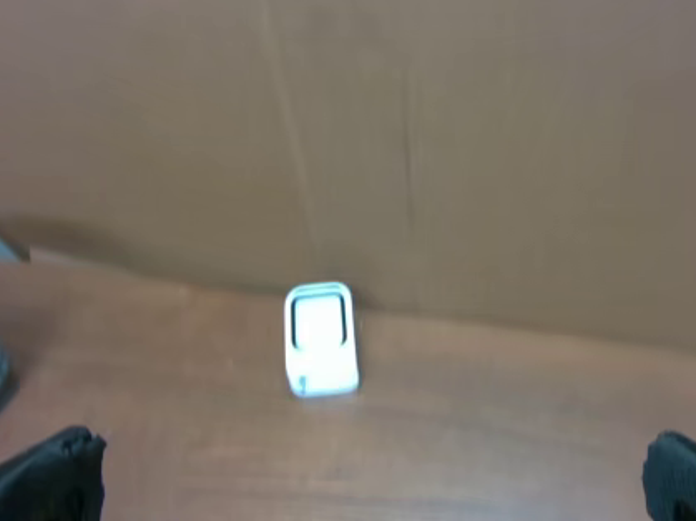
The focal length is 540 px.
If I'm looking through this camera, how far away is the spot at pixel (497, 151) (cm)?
About 57.1 centimeters.
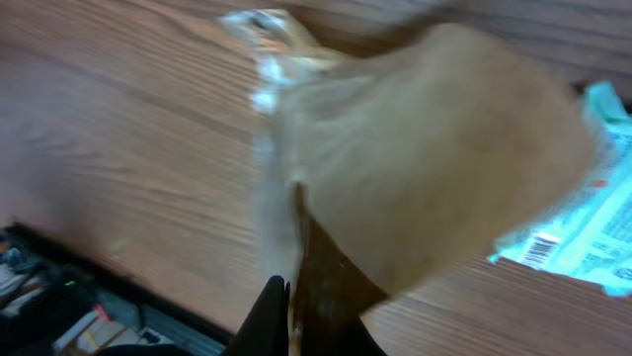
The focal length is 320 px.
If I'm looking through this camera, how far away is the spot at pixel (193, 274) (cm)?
About 38.3 centimeters.
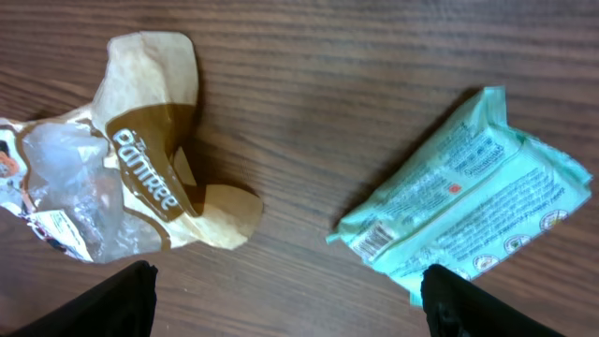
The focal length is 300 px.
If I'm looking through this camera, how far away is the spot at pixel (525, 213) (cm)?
About 14.2 centimeters.
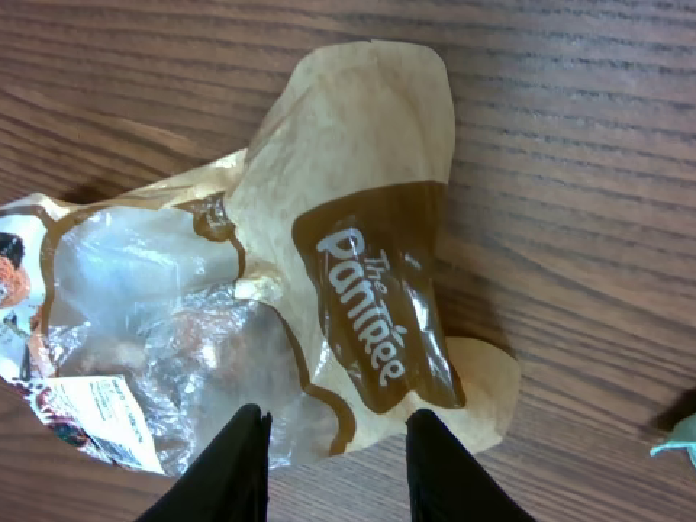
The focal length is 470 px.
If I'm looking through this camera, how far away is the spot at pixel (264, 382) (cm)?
About 16.2 centimeters.
